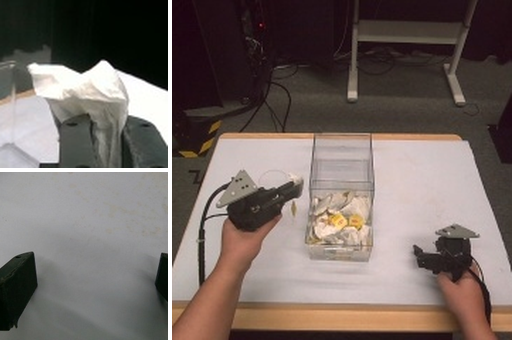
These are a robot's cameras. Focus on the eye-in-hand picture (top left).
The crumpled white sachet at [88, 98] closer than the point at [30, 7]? Yes
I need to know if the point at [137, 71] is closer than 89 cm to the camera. No
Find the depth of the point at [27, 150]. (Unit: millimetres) Approx. 424 mm
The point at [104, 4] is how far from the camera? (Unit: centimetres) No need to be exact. Approx. 159 cm
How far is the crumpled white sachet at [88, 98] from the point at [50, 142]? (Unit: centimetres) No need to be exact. Approx. 29 cm
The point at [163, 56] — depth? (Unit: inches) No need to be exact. Approx. 56 in
